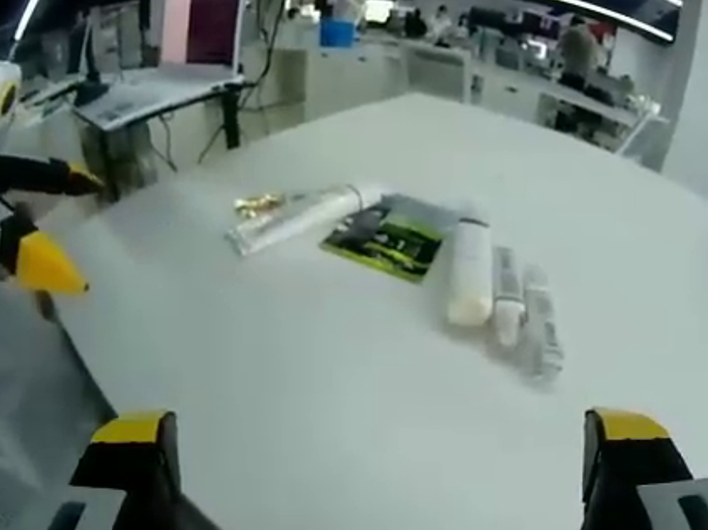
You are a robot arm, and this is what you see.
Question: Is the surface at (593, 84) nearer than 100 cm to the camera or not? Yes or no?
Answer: no

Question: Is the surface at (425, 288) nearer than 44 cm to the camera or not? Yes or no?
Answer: yes

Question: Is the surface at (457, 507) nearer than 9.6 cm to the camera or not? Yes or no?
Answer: no

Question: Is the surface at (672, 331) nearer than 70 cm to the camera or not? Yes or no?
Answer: yes

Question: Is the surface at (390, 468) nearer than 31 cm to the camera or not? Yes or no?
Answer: yes

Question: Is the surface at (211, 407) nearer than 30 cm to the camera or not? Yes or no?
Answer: yes

